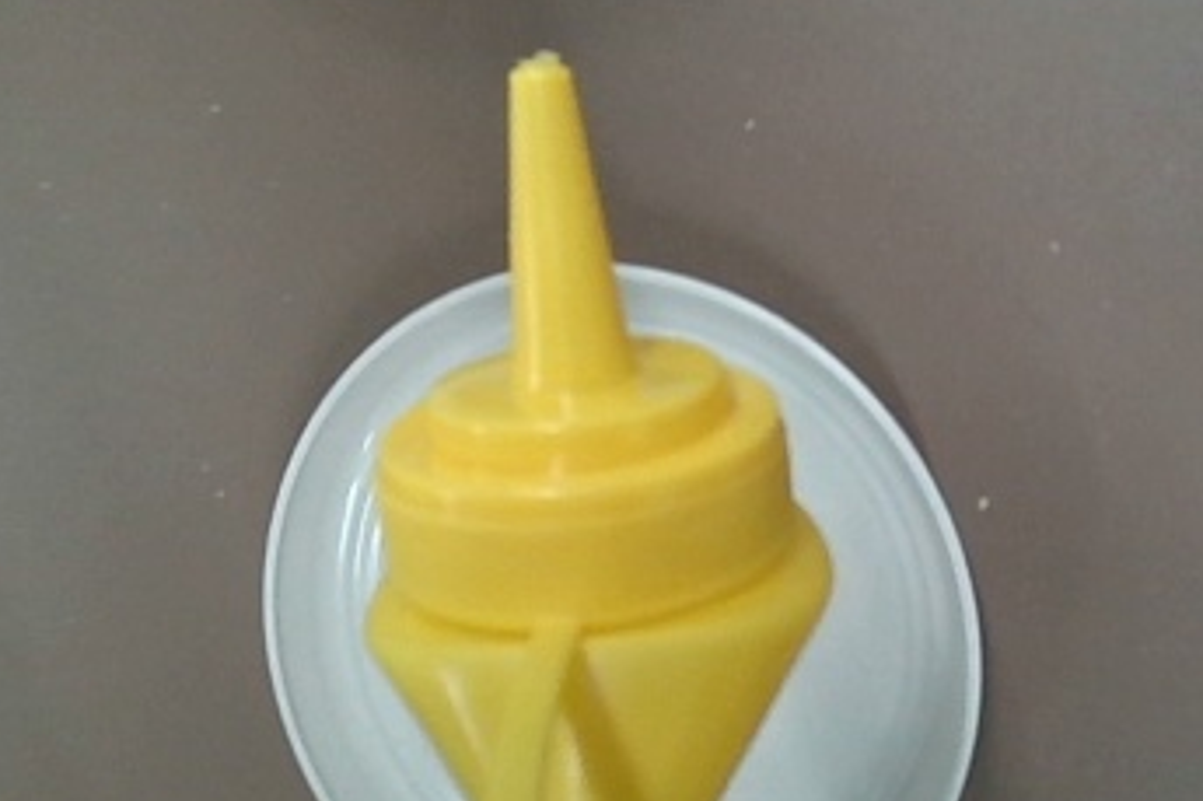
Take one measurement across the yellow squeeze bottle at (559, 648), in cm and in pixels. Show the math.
Real size ≈ 4.0 cm
Opposite edges: (367, 636), (793, 663)
Size in the image = √((793 − 367)² + (663 − 636)²) = 427 px
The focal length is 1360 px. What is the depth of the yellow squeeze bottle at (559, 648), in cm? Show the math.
Distance = focal length × real size / size in the image = 1360 × 4.0 / 427 = 12.7 cm
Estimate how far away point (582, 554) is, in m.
0.117
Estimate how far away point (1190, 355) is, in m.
0.328
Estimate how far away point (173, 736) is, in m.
0.427
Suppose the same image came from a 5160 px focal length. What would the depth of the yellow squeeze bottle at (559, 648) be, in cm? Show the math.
Distance = focal length × real size / size in the image = 5160 × 4.0 / 427 = 48.3 cm
